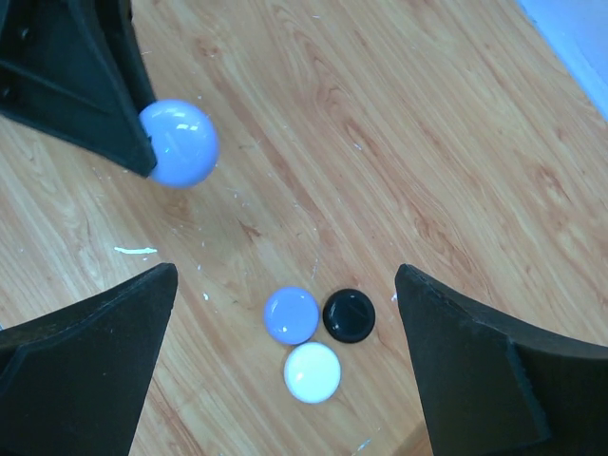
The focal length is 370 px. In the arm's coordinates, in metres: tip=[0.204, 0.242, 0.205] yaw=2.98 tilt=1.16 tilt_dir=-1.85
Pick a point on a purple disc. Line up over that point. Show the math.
Purple disc: at (292, 309)
Going straight down, the gripper lands at: (237, 304)
Error right in the picture ≈ 0.044 m
Error up in the picture ≈ -0.005 m
Picture right, in the arm's axes = (cos(yaw), sin(yaw)) = (cos(2.98), sin(2.98)) = (-0.987, 0.161)
Picture up, in the arm's axes = (-sin(yaw), cos(yaw)) = (-0.161, -0.987)
Move = error right * picture right + error up * picture up = 0.044 * (-0.987, 0.161) + (-0.005) * (-0.161, -0.987) = (-0.043, 0.012) m
New position = tip + move = (0.204, 0.242) + (-0.043, 0.012) = (0.161, 0.254) m
Distance to move = sqrt((-0.043)^2 + 0.012^2) = 0.045 m
Already lined up (within 0.02 m)? 0.045 >= 0.02, so no
